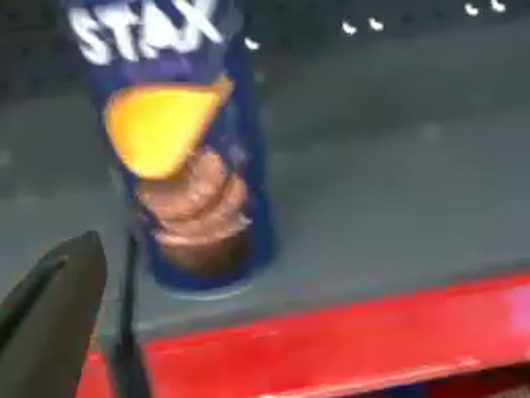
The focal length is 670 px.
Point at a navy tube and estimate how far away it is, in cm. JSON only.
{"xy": [166, 105], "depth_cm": 25.3}
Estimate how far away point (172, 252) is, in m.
0.296
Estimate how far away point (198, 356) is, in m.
0.296
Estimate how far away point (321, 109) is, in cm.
45.2
